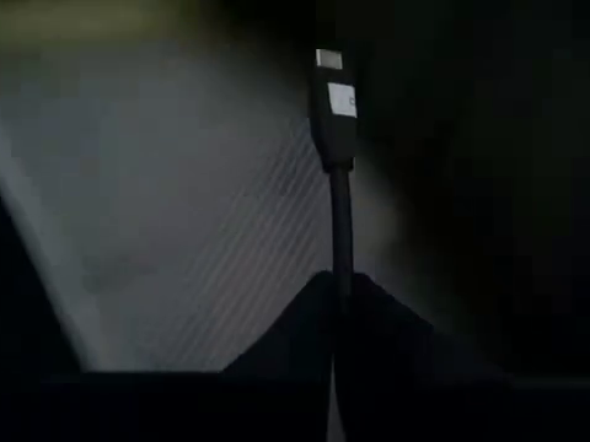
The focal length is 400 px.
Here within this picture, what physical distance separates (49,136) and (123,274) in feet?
0.229

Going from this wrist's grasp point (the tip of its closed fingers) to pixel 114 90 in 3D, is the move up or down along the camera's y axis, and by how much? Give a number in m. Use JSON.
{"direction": "up", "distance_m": 0.082}

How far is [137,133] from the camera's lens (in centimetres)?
18.8

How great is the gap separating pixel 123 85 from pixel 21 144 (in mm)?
52

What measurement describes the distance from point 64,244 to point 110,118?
0.205 feet

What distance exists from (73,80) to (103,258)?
0.087 m

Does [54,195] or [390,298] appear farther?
[54,195]

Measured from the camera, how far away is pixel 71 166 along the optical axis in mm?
176

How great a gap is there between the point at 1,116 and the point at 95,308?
94 millimetres

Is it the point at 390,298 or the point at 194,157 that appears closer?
the point at 390,298

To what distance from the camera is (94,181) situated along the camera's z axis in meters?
0.176

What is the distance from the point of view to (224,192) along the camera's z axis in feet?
0.626

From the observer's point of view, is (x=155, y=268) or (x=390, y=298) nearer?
(x=390, y=298)

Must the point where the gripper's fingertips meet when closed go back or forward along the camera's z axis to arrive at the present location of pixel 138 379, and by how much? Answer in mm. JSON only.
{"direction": "back", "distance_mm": 73}

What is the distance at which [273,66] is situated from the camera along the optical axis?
0.219 metres

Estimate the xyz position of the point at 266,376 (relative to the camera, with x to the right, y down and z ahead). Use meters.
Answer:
(-0.004, 0.022, 0.057)

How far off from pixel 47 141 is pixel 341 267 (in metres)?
0.149

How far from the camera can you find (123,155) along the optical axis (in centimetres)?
18.3

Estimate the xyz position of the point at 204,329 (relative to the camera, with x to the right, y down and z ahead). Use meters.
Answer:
(-0.038, 0.046, 0.169)

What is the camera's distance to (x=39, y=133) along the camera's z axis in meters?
0.176

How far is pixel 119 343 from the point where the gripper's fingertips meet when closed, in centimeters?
9.9

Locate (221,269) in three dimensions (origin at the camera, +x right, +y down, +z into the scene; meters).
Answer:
(-0.033, 0.022, 0.180)

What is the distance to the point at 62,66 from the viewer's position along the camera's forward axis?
7.37 inches

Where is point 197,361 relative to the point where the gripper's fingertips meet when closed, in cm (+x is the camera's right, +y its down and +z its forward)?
(-5.1, 3.8, 5.5)

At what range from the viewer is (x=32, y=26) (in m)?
0.188
